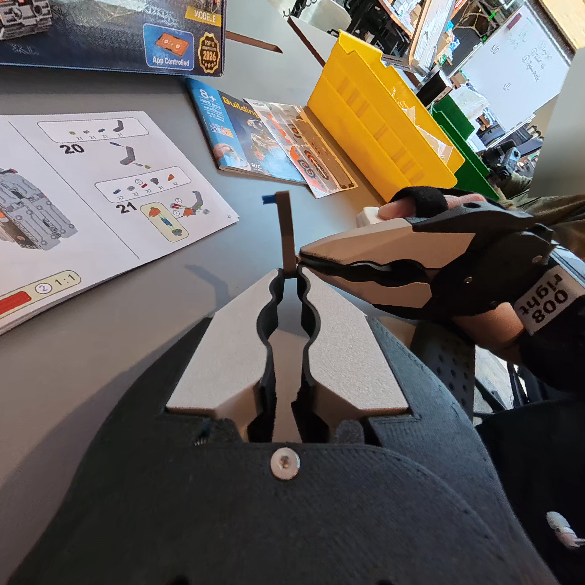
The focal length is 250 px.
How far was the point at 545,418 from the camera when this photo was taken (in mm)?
265

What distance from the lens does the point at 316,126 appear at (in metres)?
0.42

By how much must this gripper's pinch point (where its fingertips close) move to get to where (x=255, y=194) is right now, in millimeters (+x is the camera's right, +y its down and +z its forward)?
(-39, -90, 108)

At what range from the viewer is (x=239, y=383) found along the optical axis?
0.07 metres

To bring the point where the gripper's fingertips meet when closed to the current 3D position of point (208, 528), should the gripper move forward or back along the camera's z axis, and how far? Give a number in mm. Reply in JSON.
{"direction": "back", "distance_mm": 111}

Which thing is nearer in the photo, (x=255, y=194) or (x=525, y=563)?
(x=525, y=563)

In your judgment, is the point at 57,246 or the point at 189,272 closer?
the point at 57,246

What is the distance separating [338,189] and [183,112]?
0.704 feet

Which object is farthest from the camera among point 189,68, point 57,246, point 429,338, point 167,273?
point 429,338

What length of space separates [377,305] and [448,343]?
20.0 cm

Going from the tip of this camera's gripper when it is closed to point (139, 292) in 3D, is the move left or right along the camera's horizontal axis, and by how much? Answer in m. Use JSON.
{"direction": "left", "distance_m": 0.098}

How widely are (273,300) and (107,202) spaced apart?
149 millimetres

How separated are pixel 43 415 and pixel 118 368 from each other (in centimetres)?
3.3

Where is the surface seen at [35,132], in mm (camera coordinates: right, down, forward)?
(-168, -104, 160)

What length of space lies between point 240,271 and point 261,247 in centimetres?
3.8

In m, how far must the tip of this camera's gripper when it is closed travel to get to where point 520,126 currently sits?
4.22

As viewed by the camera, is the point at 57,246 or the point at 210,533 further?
the point at 57,246

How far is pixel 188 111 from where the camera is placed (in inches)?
10.09

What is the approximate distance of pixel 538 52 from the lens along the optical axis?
7.739 feet

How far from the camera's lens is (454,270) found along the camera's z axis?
16.7 cm

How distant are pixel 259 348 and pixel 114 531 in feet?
0.16

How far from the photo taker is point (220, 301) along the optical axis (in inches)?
7.37

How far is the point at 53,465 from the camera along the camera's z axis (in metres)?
0.11

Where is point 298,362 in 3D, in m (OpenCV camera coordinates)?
(0.005, 0.058, 0.203)

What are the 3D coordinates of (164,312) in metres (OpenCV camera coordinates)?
(-0.084, 0.013, 0.162)

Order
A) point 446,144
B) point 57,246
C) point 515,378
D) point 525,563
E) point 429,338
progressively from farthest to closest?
1. point 515,378
2. point 446,144
3. point 429,338
4. point 57,246
5. point 525,563

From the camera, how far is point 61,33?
0.526 ft
